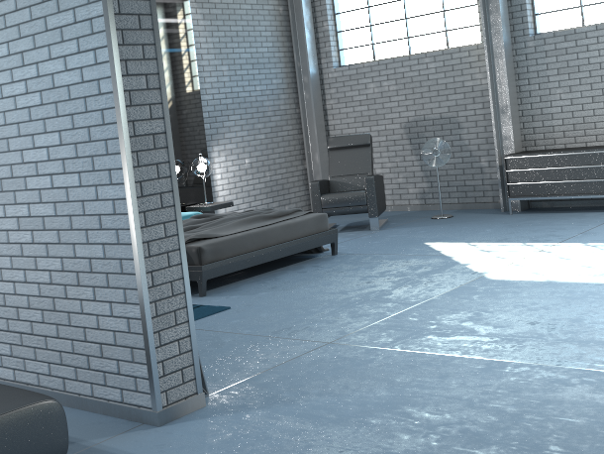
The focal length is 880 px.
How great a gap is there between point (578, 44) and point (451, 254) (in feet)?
11.4

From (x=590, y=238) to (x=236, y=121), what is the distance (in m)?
4.83

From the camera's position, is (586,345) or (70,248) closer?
(70,248)

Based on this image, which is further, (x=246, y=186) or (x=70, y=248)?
(x=246, y=186)

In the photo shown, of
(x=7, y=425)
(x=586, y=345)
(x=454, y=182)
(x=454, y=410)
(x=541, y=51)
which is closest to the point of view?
(x=7, y=425)

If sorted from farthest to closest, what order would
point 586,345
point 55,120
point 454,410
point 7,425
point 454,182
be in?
point 454,182, point 586,345, point 55,120, point 454,410, point 7,425

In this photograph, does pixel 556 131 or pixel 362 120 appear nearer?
pixel 556 131

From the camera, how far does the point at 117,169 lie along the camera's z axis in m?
4.08

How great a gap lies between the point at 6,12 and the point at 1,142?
0.70 metres

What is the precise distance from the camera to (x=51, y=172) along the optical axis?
173 inches

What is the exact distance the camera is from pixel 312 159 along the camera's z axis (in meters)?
12.3

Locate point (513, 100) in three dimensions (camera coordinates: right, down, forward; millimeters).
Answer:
(2439, -1471, 10374)

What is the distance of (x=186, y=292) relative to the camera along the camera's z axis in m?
4.32

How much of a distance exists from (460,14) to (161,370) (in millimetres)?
8038

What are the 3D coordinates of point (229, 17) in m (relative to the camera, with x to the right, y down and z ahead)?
(-0.93, -2.70, 11.16)

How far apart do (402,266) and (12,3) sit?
4356mm

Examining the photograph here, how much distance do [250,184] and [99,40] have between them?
7.45 m

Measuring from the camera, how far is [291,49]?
39.9 ft

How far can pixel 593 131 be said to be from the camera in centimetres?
1009

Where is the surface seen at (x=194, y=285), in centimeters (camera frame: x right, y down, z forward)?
(-96, 52, 781)

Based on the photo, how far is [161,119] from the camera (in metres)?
4.20

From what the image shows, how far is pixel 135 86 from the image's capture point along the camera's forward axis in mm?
4067

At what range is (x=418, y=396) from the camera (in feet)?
14.0
